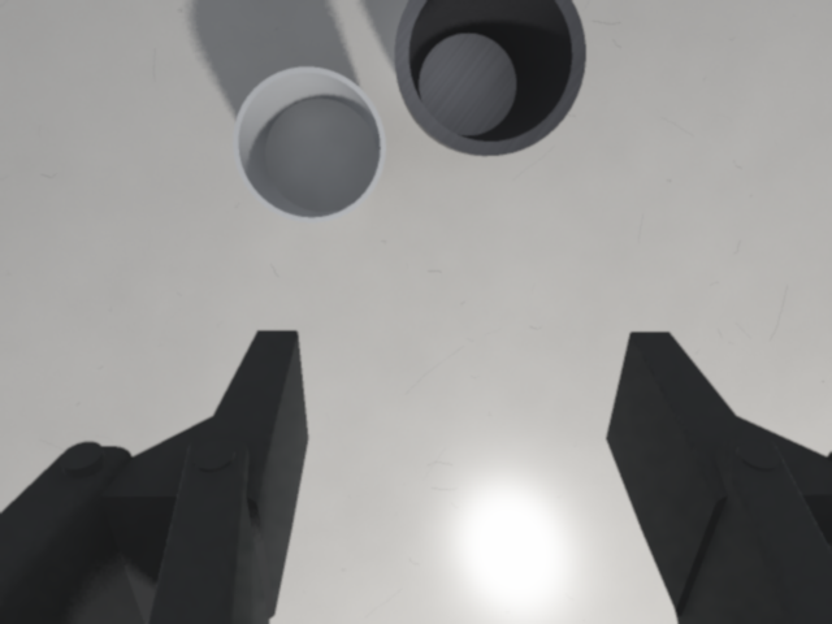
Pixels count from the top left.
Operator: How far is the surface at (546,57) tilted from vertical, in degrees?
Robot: roughly 8 deg
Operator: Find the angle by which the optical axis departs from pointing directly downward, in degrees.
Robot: roughly 11 deg
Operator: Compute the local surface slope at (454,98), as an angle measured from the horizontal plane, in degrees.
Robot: roughly 0 deg
